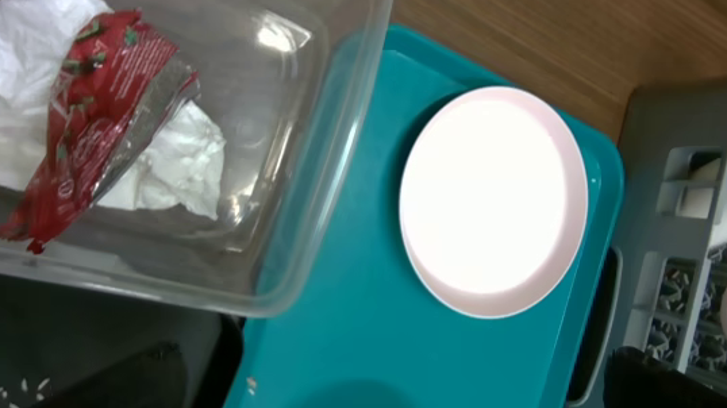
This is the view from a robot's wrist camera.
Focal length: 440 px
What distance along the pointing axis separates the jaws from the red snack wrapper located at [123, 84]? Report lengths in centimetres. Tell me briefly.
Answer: 15 cm more.
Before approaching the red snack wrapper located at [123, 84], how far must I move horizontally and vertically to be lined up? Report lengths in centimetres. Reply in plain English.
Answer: 13 cm to the left and 3 cm up, then it's aligned.
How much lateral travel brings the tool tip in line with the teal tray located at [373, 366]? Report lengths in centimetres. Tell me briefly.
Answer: Should be 2 cm to the left.
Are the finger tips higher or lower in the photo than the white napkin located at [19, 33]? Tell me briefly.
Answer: In the photo, the finger tips appear lower than the white napkin located at [19, 33].
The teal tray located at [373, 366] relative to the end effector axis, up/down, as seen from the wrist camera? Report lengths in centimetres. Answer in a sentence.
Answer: You need 19 cm down.
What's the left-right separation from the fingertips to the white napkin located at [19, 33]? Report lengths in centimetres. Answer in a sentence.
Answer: I'd say 19 cm to the left.
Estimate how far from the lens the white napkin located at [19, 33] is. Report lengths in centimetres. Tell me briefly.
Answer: Estimated at 22 cm.
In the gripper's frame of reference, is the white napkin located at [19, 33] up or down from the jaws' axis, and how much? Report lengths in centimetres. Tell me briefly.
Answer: Roughly 6 cm up.
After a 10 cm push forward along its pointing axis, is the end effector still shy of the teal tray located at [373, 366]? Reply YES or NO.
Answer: YES.
